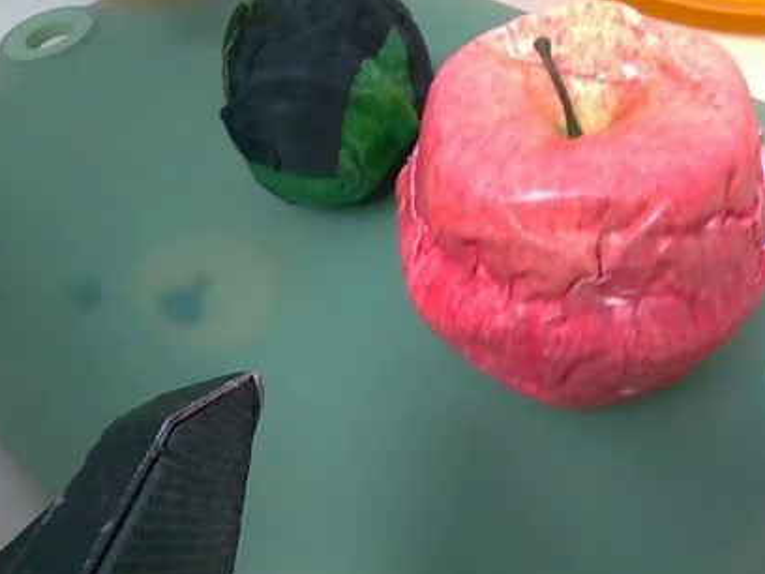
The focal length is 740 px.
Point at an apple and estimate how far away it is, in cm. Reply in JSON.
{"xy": [593, 222], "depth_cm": 12.0}
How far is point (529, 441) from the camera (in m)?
0.158
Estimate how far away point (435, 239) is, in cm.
13.7
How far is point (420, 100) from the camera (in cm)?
19.0
